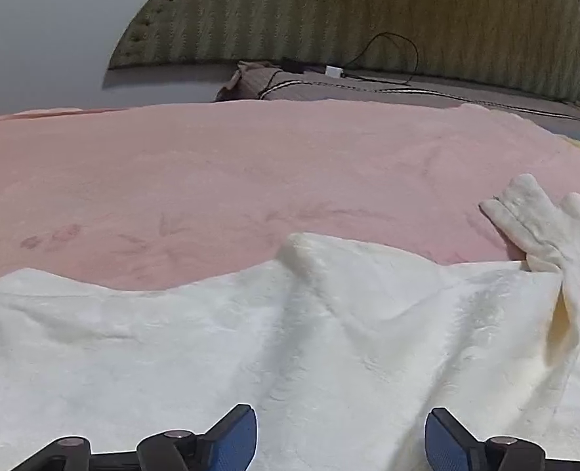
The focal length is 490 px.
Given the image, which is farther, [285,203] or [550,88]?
[550,88]

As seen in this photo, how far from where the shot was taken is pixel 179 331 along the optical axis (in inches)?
9.03

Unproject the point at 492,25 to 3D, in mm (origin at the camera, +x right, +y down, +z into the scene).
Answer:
(712, -798, 1569)

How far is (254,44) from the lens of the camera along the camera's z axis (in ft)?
4.591

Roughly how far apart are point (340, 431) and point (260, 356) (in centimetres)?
5.5

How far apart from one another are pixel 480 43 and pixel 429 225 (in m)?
1.496

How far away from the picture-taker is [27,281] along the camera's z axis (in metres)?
0.253

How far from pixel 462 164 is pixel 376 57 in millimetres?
1092

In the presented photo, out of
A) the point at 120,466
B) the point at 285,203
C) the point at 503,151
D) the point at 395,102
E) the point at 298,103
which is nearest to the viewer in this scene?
the point at 120,466

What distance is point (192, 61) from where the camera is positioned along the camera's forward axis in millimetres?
1386

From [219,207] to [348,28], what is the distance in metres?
1.245

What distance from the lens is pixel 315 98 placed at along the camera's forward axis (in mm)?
1098

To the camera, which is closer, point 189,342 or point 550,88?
point 189,342

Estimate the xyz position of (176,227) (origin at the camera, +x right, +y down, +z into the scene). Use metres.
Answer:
(-0.088, -0.007, 0.372)

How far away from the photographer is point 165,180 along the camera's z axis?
1.491 ft

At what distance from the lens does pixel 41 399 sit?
0.187 meters

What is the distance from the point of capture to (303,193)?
1.453 feet
